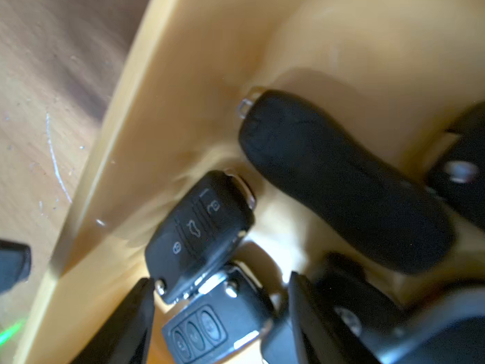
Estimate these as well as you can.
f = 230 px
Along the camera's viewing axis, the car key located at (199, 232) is 10.1 centimetres out.
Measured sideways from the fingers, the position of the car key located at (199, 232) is 0.8 centimetres left.
